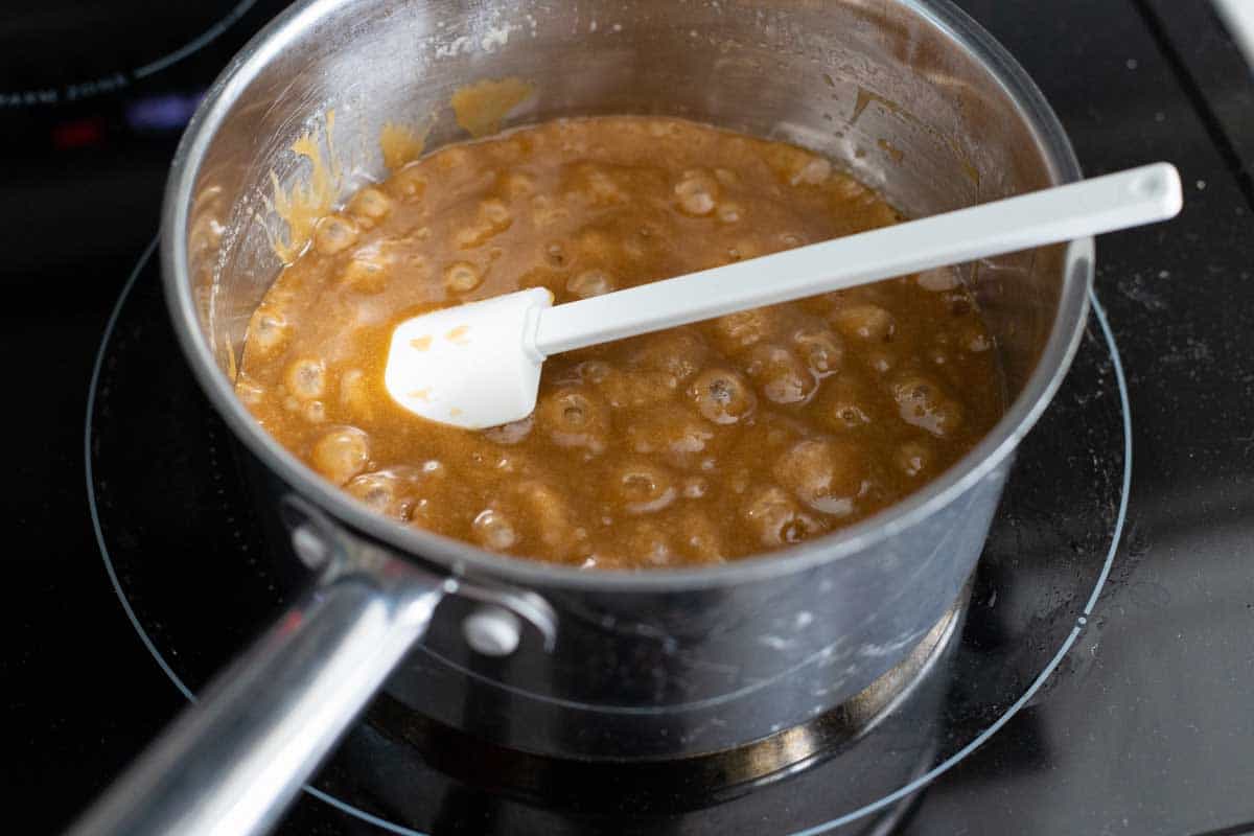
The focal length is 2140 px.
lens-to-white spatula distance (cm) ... 50.7
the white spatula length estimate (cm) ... 18.5
